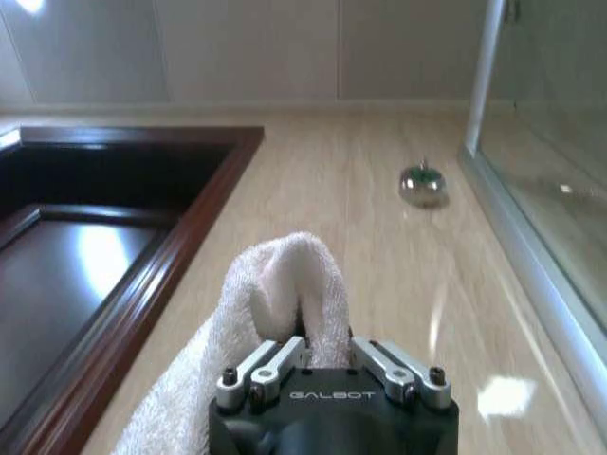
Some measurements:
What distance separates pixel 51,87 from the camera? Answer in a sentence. From where the picture was taken, pixel 51,87 is about 1.171 m away.
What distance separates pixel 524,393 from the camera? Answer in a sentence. From where the picture was taken, pixel 524,393 is about 0.309 m away.
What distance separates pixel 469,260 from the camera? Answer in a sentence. From where the picture was taken, pixel 469,260 is about 0.466 m away.
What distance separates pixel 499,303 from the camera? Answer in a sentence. From where the picture was taken, pixel 499,303 is about 0.400 m away.
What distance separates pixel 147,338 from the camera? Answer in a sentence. From where the picture was taken, pixel 147,338 is about 0.393 m away.
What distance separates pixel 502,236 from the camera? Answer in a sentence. From where the picture was taken, pixel 502,236 is about 0.490 m away.
